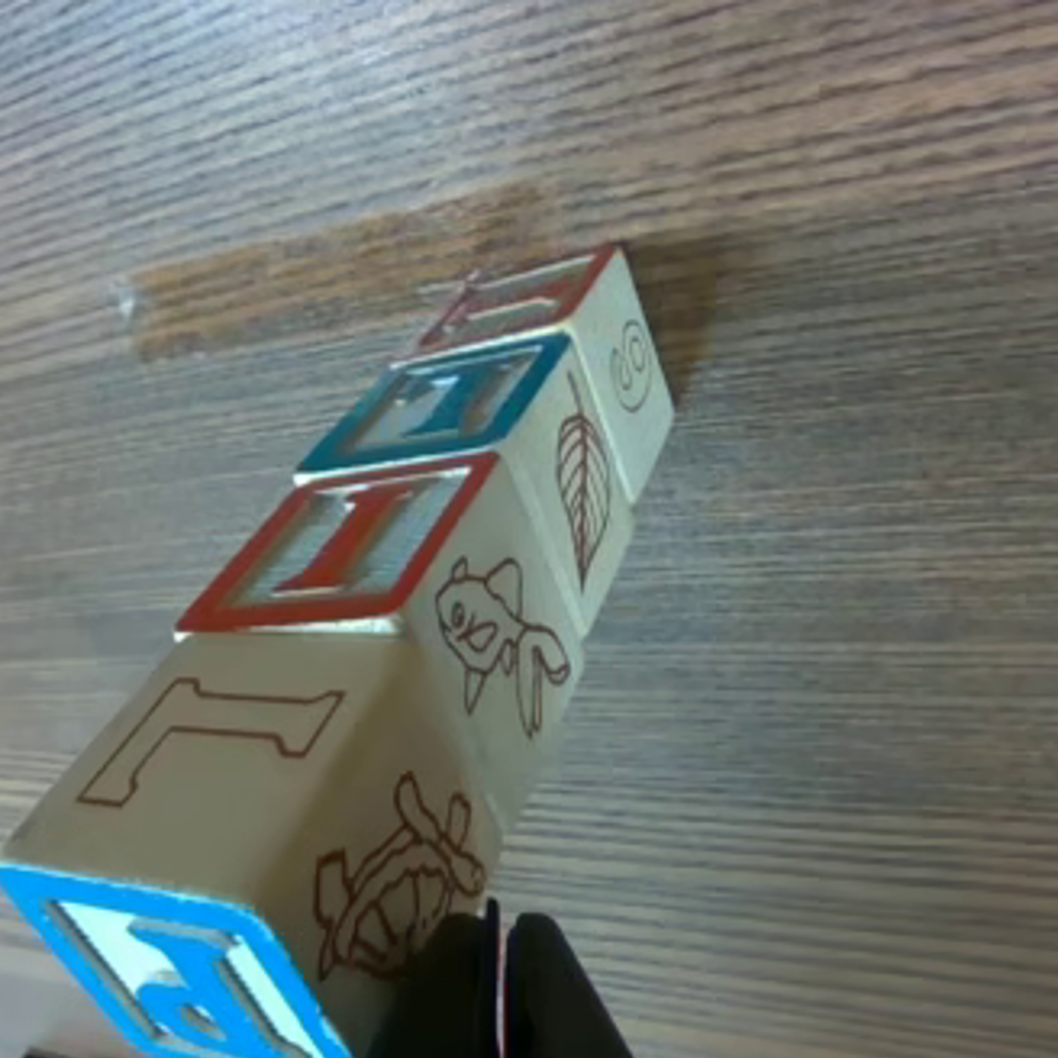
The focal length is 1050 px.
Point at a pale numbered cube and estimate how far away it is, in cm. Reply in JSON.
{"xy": [262, 837], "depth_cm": 7.9}
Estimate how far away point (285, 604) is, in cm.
10.5
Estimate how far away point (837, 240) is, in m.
0.149
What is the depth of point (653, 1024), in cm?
29.6
